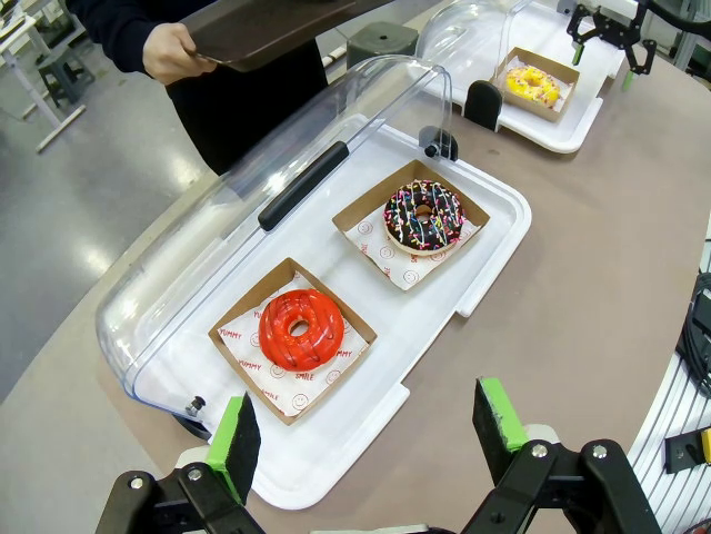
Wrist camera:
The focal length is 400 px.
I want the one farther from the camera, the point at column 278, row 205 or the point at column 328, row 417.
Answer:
The point at column 328, row 417.
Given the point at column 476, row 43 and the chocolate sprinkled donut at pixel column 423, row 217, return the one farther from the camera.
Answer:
It's the point at column 476, row 43.
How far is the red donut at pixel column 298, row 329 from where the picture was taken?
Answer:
Somewhere near 42.5 cm.
